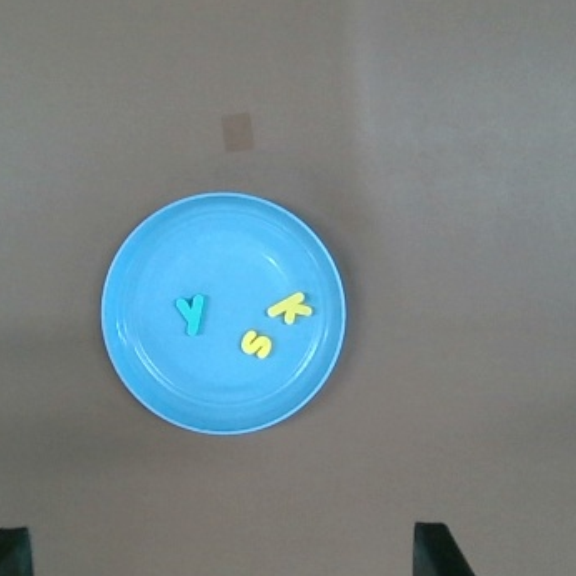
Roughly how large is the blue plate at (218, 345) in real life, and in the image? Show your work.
Actual size ≈ 19.6 cm
Edges: (102, 313), (345, 313)
Size in pixels = 345 - 102 = 243 px
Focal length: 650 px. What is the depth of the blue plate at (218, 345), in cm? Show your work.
Distance = focal length · actual size / size in pixels = 650 · 19.6 / 243 = 52.4 cm
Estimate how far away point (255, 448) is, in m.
0.557
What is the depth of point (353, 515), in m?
0.563
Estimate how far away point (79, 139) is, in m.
0.528
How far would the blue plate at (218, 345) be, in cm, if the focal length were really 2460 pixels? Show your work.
Distance = focal length · actual size / size in pixels = 2460 · 19.6 / 243 = 198.4 cm
